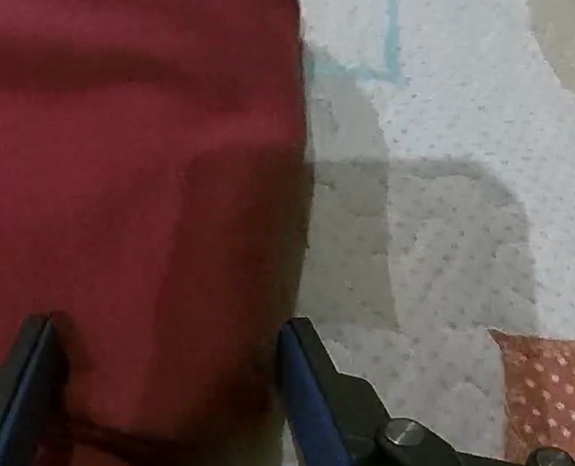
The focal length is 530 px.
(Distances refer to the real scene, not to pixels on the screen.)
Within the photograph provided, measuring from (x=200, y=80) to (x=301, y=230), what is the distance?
50mm

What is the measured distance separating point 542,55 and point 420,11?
0.055 meters

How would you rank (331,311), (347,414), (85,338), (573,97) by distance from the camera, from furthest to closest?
(573,97) → (331,311) → (85,338) → (347,414)

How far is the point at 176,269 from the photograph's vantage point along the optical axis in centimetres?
11.4

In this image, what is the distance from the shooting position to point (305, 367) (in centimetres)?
10.0

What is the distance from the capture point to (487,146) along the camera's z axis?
0.539ft

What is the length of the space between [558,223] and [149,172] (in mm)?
123

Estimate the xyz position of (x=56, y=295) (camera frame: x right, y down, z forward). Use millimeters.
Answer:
(-52, 15, 111)

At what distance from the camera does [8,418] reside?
74 millimetres

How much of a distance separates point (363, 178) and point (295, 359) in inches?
2.71

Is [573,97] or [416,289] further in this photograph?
[573,97]

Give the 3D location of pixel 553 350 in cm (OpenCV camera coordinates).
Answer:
(7.4, 3.2, 12.9)

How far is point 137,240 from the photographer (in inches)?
4.62

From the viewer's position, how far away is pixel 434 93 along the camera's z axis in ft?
0.572

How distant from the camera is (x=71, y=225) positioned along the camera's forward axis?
0.118 metres

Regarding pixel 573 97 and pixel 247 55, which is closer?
pixel 247 55

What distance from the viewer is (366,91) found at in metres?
0.174

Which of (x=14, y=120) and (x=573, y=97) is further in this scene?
(x=573, y=97)

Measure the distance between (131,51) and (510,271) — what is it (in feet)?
0.412

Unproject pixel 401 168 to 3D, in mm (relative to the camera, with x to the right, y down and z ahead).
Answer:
(35, -19, 158)

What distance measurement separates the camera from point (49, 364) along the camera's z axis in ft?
0.313

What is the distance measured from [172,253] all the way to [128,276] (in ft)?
0.036

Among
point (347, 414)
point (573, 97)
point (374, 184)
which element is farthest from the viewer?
point (573, 97)
